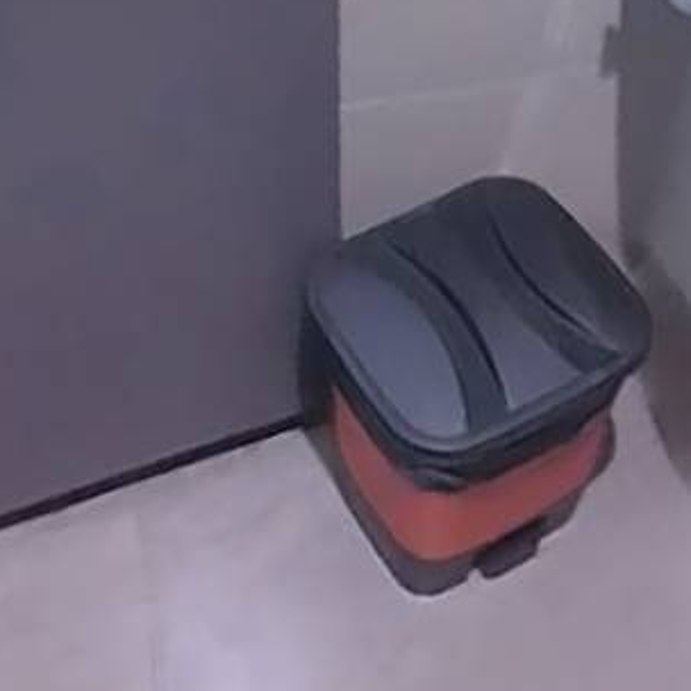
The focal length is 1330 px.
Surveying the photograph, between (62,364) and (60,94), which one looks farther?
(62,364)

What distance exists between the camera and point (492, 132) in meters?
1.330

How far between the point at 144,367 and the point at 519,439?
1.433 feet

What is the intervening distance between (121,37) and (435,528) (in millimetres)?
559

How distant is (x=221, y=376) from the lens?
1431 millimetres

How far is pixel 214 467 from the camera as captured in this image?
1.473 meters

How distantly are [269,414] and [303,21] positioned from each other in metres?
0.466

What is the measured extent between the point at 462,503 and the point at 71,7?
599 mm

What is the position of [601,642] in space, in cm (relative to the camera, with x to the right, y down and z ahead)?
(25.6, 29.8, 137.2)

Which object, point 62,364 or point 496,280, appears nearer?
point 496,280

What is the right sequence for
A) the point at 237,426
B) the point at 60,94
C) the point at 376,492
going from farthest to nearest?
the point at 237,426
the point at 376,492
the point at 60,94

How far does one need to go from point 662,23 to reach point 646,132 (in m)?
0.122

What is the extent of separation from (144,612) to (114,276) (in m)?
0.355

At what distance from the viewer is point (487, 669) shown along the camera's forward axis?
137.6cm

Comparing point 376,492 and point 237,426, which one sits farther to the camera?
point 237,426

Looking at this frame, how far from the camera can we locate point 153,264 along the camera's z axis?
1334mm

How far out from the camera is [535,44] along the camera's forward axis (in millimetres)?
1268

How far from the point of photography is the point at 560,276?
1226 millimetres

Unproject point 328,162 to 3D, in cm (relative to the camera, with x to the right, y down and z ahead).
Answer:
(-1.7, -18.1, 131.2)

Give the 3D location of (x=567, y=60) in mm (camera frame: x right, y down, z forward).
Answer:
(214, -276, 1290)

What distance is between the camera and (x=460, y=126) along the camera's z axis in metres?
1.315

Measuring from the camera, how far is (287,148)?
130.9 cm

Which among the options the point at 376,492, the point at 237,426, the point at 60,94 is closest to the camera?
the point at 60,94
